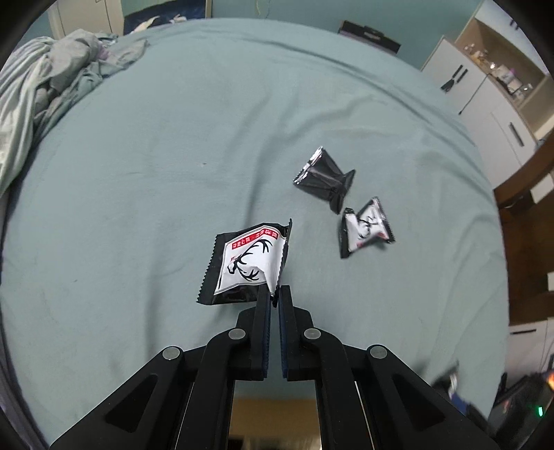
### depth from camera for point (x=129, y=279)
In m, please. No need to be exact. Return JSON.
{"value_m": 0.19}

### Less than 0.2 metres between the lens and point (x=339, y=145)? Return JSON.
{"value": false}

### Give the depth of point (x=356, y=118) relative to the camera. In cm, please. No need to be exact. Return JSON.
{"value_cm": 30}

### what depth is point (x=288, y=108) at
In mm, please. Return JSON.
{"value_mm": 286}

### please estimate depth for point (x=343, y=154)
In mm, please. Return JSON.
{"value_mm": 274}

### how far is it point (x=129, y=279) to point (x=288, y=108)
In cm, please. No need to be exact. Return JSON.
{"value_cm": 32}

